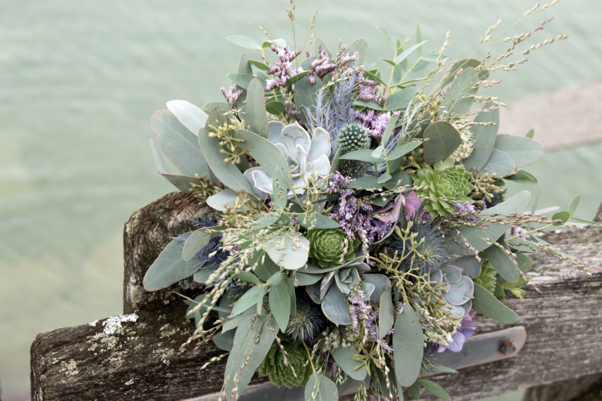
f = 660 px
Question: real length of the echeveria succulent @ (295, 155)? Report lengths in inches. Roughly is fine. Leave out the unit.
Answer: 3

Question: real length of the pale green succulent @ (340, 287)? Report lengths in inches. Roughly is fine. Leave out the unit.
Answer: 3

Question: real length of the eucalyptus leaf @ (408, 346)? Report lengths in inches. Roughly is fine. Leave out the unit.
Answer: 3

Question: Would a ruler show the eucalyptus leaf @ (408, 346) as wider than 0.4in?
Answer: Yes.

